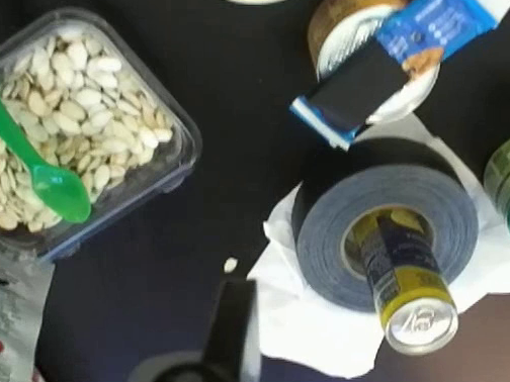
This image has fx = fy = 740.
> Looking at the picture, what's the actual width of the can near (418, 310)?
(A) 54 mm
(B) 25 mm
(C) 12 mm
A
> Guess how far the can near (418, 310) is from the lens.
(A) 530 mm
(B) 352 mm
A
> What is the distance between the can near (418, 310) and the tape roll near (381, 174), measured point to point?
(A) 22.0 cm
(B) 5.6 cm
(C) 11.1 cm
C
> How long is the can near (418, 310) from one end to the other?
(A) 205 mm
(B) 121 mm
B
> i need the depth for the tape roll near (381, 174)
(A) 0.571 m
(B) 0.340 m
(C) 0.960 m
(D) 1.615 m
A
